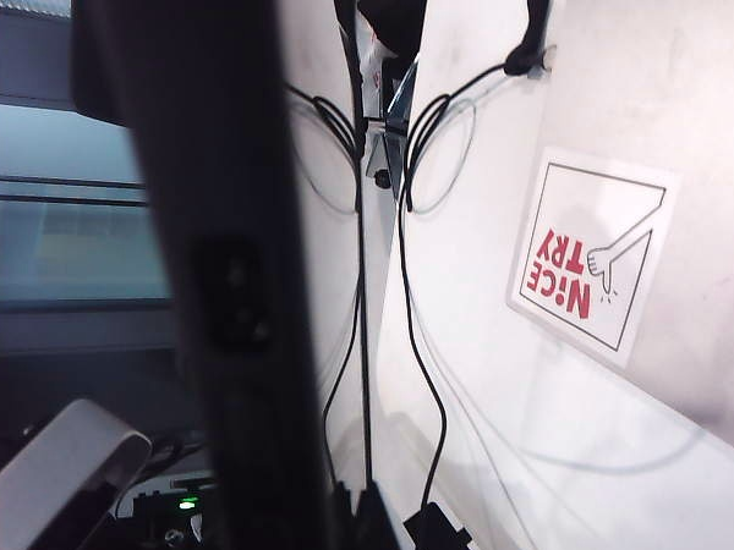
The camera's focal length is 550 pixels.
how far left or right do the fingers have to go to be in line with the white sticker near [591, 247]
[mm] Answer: 105 mm right
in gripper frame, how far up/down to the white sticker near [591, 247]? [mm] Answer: 43 mm down
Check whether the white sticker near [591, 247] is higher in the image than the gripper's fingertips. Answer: Yes
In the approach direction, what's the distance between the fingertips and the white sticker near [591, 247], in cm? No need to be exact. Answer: Roughly 18 cm
